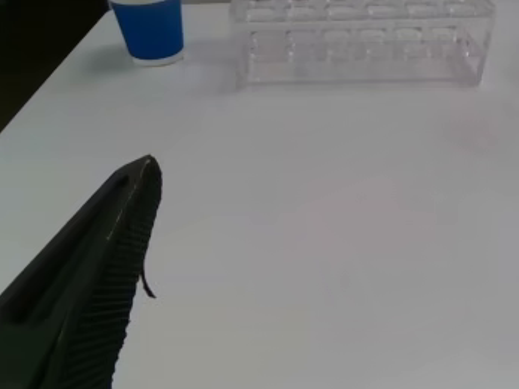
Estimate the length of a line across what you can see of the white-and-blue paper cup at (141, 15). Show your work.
Physical span ≈ 6.3 cm
Opposite edges: (117, 18), (181, 12)
Span in pixels = √((181 − 117)² + (18 − 12)²) = 64 px
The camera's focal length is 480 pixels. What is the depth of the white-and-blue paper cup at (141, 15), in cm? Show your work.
Depth = focal length × physical span / span in pixels = 480 × 6.3 / 64 = 47.2 cm
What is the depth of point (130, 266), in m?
0.10
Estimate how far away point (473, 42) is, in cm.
44.7
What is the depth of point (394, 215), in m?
0.33
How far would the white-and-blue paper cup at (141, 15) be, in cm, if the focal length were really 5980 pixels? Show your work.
Depth = focal length × physical span / span in pixels = 5980 × 6.3 / 64 = 588.7 cm
